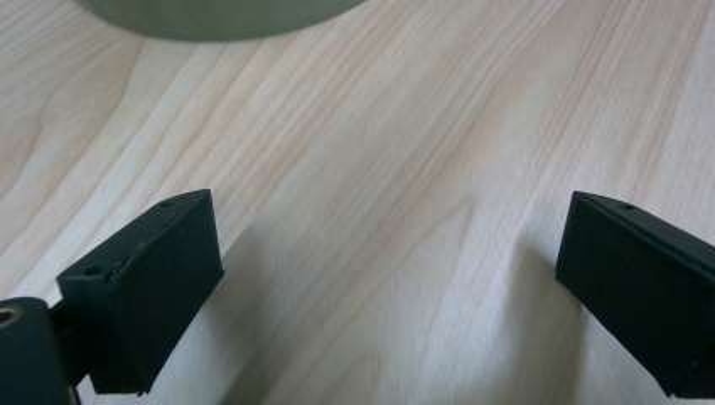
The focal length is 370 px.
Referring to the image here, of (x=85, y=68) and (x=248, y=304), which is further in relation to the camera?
(x=85, y=68)

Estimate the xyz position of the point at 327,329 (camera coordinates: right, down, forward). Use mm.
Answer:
(-7, 32, 92)

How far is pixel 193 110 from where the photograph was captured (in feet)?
0.39

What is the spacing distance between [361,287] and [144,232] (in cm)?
5.2

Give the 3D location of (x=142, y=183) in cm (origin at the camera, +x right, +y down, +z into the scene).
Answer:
(-6.4, -0.6, 10.8)

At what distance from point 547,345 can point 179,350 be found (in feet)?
0.30

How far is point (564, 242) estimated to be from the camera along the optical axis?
8.5 cm

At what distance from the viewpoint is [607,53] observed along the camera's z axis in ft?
0.43

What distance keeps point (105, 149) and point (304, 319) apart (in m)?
0.08

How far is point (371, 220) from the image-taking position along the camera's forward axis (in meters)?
0.10

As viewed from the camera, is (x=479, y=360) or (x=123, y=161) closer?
(x=479, y=360)

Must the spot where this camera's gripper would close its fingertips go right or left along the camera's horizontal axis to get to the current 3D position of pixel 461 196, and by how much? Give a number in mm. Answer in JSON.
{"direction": "right", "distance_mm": 21}

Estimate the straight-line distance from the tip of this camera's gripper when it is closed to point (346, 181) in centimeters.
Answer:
1.9

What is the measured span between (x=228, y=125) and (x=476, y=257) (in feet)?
0.28

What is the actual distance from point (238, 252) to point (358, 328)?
1.50 inches

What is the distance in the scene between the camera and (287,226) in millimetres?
103

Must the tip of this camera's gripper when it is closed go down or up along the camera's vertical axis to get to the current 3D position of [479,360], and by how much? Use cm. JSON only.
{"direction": "down", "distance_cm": 3.1}

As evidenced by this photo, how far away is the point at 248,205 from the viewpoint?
0.10m

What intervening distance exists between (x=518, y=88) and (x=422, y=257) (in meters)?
0.07

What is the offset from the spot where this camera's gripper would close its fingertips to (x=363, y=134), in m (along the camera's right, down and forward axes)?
(-0.008, -0.029, 0.002)

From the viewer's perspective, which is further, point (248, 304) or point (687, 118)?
point (687, 118)

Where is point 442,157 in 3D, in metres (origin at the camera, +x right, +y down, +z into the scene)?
(0.026, -0.014, 0.112)

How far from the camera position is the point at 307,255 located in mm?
99

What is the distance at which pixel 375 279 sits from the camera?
0.317 feet

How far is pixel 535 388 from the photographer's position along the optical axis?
0.09m
